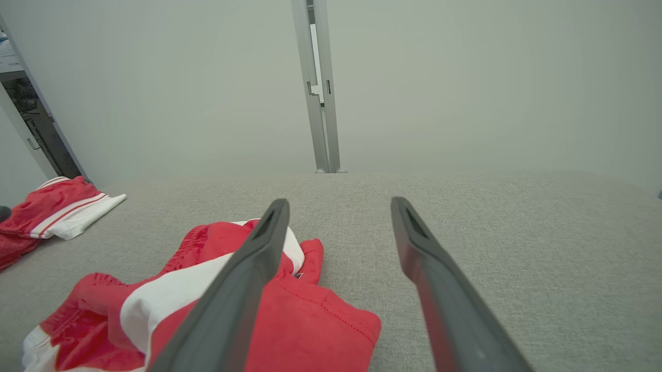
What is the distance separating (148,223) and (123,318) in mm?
260

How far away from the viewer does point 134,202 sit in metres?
0.447

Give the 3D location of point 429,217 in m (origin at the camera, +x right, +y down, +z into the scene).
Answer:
(0.123, 0.041, 0.318)

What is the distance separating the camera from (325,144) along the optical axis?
766mm

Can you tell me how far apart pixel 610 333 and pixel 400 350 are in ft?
0.525

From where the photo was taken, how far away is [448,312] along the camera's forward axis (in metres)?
0.062

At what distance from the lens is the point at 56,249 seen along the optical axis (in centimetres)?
34.4

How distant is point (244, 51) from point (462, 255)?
2.307 ft

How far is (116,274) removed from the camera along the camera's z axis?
28.7 cm

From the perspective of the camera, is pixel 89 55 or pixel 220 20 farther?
pixel 89 55

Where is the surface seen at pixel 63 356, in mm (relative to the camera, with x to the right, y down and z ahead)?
(-206, 133, 182)

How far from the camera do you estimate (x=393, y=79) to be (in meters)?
0.648

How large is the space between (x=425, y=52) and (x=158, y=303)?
0.687 metres

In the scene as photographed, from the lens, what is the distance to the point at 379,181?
42.5 centimetres

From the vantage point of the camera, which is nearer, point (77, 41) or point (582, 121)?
point (582, 121)

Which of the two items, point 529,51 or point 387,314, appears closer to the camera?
point 387,314

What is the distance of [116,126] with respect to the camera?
85.4 centimetres

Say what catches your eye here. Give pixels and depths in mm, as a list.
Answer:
- garment [181, 289]: 162 mm
